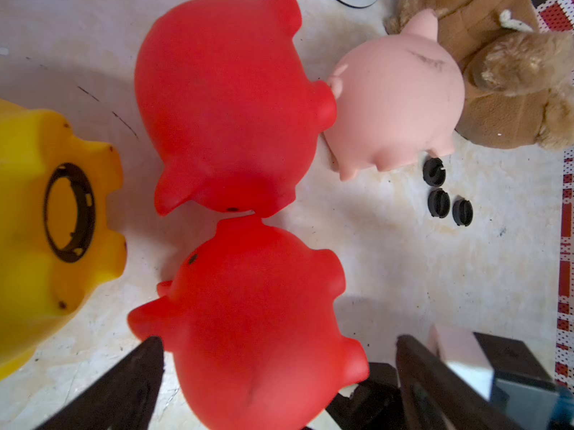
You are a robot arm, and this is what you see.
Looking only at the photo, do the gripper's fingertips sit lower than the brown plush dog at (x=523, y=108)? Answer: yes
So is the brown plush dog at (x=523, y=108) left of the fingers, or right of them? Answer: right
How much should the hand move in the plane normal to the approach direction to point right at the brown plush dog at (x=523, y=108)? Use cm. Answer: 26.1cm to the right, 6.4cm up
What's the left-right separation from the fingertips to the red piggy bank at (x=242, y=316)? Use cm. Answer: 1.6cm to the left
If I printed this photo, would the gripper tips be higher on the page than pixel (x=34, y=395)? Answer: yes
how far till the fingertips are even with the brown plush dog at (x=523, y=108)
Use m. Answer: ~0.213m
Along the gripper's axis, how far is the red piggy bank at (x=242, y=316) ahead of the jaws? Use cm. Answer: ~1.5cm
